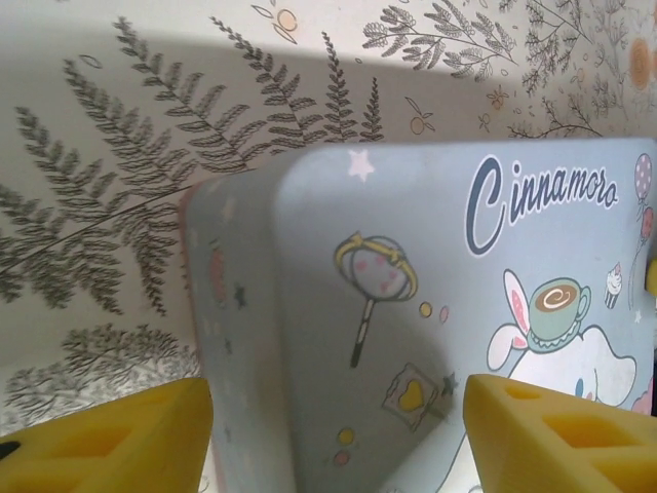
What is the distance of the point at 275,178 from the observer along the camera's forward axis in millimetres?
67

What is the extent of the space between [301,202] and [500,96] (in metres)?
0.193

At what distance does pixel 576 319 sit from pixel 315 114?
0.379ft

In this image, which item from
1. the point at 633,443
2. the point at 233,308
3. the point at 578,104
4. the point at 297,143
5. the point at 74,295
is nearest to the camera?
the point at 633,443

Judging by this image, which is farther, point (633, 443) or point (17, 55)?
point (17, 55)

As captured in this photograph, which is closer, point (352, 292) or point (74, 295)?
point (352, 292)

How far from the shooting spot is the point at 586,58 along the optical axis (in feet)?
0.875

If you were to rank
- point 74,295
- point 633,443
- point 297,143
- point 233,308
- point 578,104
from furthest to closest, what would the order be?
point 578,104 → point 297,143 → point 74,295 → point 233,308 → point 633,443

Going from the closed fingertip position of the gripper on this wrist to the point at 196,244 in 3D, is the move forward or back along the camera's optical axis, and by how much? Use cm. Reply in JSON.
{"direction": "forward", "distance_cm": 2.4}

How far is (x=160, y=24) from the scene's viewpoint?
0.121m

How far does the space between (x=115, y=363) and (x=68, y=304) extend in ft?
0.074

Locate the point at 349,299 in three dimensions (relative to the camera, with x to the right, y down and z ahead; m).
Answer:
(0.003, 0.010, 0.075)

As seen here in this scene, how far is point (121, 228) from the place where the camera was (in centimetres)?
12.0

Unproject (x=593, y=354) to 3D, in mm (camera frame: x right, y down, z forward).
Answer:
(90, 37, 137)

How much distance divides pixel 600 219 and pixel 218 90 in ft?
0.437

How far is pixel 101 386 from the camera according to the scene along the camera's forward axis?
0.120 metres

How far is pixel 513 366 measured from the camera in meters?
0.108

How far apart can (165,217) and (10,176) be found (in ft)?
0.131

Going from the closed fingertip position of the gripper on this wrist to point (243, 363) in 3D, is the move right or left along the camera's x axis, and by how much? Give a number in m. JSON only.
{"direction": "left", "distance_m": 0.021}

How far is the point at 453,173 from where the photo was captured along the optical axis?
0.286 feet

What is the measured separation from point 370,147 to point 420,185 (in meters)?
0.014

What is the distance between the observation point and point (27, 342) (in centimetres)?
10.9

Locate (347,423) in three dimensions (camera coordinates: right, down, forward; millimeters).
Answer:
(3, 34, 77)

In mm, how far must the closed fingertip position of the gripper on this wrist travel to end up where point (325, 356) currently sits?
26

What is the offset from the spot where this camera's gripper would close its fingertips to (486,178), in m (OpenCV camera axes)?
(0.034, -0.051, 0.000)

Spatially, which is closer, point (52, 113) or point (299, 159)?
point (299, 159)

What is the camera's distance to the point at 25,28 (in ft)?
0.340
